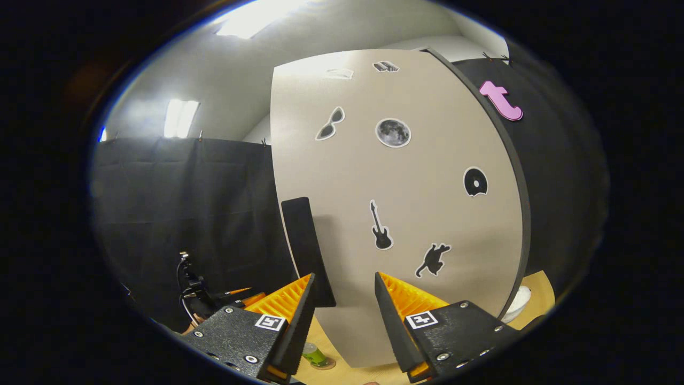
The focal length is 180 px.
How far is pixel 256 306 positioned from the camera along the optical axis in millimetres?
80

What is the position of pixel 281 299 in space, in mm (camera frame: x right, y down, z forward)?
(-43, 82, 95)

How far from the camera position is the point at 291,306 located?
89 mm

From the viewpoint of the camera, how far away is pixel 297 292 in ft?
0.365

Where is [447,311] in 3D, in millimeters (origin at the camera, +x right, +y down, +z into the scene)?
(56, 71, 60)

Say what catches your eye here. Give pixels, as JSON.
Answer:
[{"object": "cabinet door", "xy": [395, 213]}, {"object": "coaster", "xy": [321, 365]}]

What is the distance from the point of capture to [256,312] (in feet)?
0.239

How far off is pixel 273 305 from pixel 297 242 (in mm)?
85

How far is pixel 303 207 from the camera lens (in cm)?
16.9

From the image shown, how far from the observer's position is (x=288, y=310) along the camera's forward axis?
0.083 metres

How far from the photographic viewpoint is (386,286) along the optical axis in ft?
0.375

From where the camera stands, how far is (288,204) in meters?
0.173
